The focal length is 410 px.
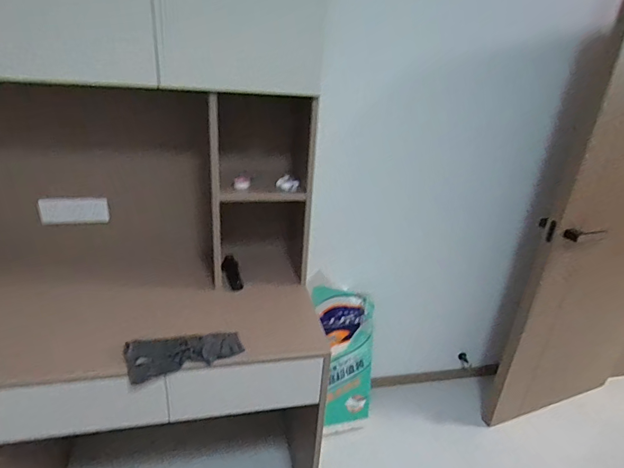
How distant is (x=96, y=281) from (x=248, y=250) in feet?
1.690

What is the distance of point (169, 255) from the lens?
1.414 m

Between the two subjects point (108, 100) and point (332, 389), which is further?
point (332, 389)

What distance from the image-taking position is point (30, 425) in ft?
3.157

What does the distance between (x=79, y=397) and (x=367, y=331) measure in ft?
3.127

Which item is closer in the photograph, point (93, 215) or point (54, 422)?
point (54, 422)

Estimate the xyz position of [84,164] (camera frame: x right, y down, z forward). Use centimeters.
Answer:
(-72.7, -22.2, 129.6)

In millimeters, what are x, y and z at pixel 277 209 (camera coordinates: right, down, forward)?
(-114, -78, 1325)

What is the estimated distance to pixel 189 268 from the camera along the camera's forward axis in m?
1.428

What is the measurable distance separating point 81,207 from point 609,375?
2257mm

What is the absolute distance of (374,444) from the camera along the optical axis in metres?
1.706

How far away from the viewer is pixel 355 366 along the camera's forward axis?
1600 millimetres

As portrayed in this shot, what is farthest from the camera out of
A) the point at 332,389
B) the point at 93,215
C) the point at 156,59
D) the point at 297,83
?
the point at 332,389

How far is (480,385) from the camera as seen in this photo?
185.6 centimetres

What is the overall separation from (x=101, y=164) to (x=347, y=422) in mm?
1329

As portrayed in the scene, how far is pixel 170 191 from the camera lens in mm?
1375

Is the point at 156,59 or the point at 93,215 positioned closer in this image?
the point at 156,59

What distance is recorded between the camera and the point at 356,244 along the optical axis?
221.5cm

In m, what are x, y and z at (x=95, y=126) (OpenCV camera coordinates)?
(-0.683, -0.338, 1.281)

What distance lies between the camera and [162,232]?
4.606ft

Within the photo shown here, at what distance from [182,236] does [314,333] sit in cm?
58.3

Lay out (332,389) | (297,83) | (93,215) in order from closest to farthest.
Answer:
1. (297,83)
2. (93,215)
3. (332,389)

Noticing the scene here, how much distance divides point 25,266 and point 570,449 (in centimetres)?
203.6
